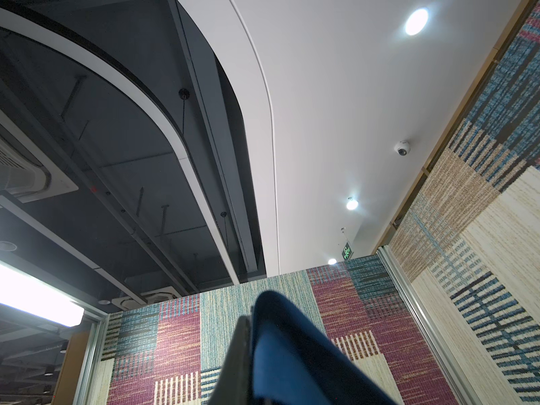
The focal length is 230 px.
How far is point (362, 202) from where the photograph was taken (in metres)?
2.684

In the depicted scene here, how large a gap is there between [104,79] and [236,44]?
774 millimetres

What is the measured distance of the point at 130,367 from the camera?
2.237ft

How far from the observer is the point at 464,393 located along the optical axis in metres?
0.624

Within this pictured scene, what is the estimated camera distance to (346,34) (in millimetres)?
1368

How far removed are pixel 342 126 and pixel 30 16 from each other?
1918 mm

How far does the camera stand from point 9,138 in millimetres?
1406

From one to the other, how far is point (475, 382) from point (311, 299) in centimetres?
42.7

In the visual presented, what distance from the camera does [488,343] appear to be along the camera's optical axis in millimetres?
546

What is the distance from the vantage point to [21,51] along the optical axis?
1682 millimetres

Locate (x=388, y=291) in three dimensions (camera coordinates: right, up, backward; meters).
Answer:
(0.392, -0.277, -0.793)

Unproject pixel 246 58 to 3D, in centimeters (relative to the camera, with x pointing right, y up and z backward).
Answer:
(-14.1, 79.1, -132.8)

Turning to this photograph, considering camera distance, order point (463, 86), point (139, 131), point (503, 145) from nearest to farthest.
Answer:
point (503, 145), point (463, 86), point (139, 131)

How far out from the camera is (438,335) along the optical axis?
693mm

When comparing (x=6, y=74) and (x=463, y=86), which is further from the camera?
(x=463, y=86)

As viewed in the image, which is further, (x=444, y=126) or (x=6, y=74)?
(x=444, y=126)

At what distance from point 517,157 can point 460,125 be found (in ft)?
0.363

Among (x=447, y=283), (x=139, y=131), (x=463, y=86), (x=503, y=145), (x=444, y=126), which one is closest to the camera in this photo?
(x=503, y=145)

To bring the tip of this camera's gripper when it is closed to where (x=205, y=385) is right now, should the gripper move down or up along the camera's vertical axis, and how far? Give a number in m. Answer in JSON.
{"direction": "down", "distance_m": 0.446}

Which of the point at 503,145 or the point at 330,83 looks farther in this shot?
the point at 330,83

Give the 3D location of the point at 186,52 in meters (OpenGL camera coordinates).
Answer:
(-0.620, 1.042, -1.642)

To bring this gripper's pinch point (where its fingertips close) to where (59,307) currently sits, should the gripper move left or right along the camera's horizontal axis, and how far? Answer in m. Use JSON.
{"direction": "left", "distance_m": 0.557}

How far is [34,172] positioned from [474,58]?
3257 millimetres

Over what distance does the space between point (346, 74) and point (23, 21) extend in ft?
5.762

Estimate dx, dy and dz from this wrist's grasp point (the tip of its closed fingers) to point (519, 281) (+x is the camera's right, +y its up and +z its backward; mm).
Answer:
(465, -87, -360)

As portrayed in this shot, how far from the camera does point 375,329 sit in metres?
0.730

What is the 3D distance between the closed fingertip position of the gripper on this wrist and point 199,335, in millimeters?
757
